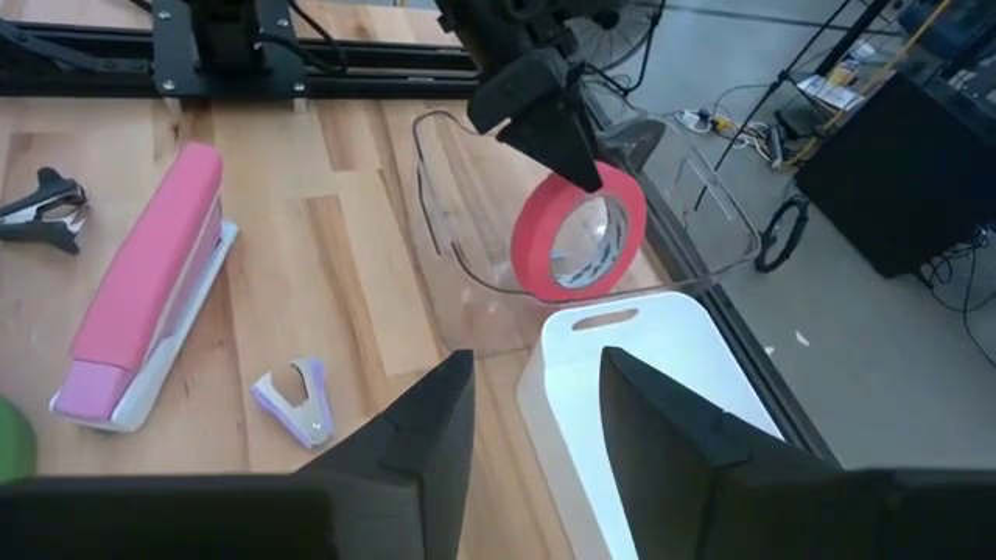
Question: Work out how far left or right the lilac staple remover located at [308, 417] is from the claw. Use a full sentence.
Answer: The sideways correction needed to align the end effector with the lilac staple remover located at [308, 417] is 12.6 centimeters to the left.

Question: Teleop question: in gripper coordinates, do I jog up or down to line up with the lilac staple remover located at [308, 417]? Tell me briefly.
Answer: Move the gripper down.

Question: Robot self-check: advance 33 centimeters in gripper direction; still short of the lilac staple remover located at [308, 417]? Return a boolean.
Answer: False

